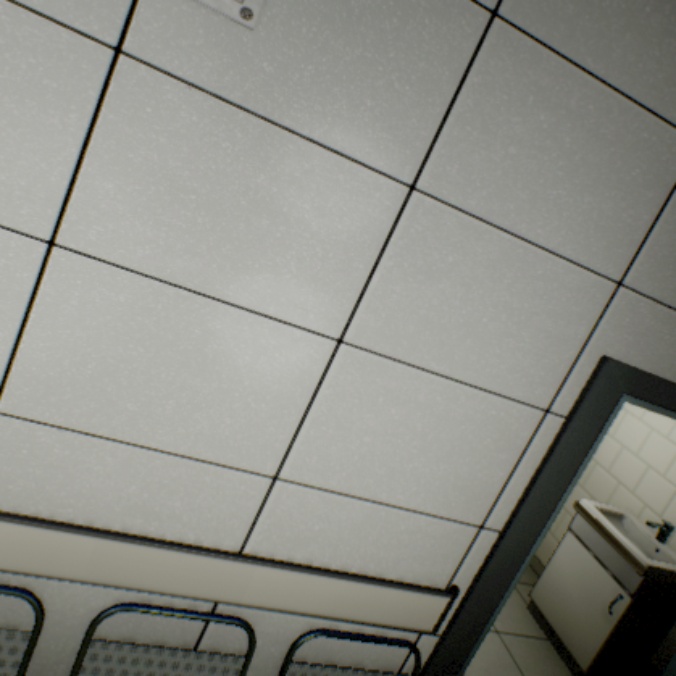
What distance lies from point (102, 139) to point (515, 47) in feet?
3.59

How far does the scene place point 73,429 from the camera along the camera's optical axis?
4.67ft

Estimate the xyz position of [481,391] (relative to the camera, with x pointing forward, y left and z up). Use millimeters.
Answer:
(1755, -462, -159)

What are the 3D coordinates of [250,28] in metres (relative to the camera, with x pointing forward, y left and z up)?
(1.11, 0.20, 0.73)

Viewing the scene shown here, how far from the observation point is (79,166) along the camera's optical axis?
3.78 ft

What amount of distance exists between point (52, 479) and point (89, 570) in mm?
302

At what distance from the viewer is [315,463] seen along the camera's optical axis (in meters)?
1.69

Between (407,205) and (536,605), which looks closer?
(407,205)

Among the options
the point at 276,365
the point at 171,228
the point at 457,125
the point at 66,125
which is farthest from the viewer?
the point at 276,365

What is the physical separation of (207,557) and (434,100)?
149 centimetres

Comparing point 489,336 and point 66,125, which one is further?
point 489,336

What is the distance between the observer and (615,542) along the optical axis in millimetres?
3741

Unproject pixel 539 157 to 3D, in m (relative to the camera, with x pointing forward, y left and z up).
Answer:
(1.47, -0.58, 0.53)

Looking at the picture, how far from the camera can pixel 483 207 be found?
1.49 meters

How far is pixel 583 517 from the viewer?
13.1 feet

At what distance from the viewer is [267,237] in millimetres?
1348

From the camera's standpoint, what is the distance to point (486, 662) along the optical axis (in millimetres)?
3636

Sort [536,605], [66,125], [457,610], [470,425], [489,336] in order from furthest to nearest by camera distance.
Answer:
[536,605] → [457,610] → [470,425] → [489,336] → [66,125]

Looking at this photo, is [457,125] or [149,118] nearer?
[149,118]

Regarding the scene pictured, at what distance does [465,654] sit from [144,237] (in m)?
2.00

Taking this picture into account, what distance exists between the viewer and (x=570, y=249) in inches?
64.0

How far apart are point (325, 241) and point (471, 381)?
70cm

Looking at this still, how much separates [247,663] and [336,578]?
40 centimetres
